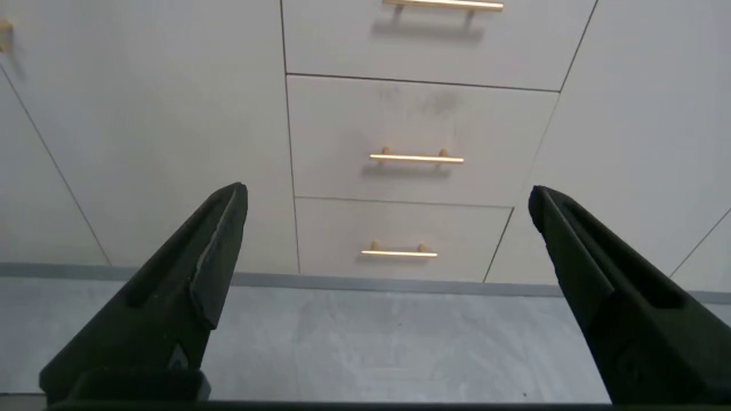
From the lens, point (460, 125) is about 23.9 in away.
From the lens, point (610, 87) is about 22.5 in away.
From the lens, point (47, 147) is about 24.6 in away.
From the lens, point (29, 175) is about 26.0 in away.
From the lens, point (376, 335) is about 30.7 in away.
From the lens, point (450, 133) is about 24.2 in away.
